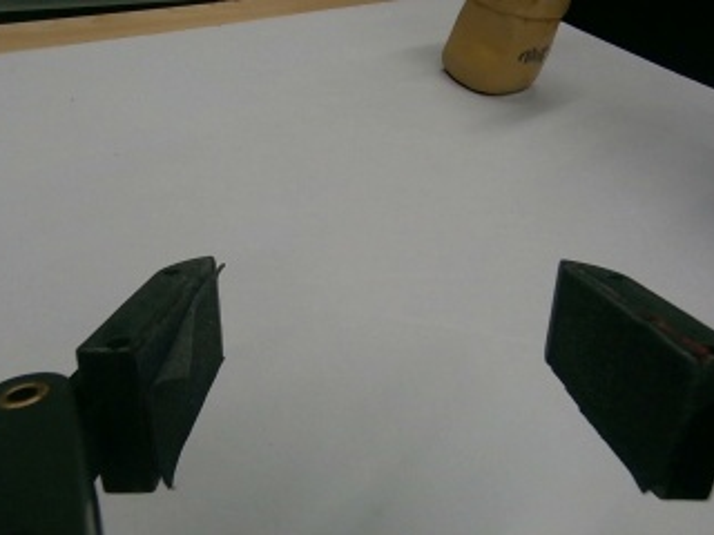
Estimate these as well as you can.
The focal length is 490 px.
Looking through the camera, the cup at <503, 43> is about 365 millimeters away.
Depth comparison of the surface at <275, 333> and the surface at <529, 54>: the farther is the surface at <529, 54>.
Relative to the camera, the surface at <349, 299> sits at a depth of 220 millimeters.
The estimated distance from the cup at <503, 43> to the surface at <275, 333> is 293 millimeters.
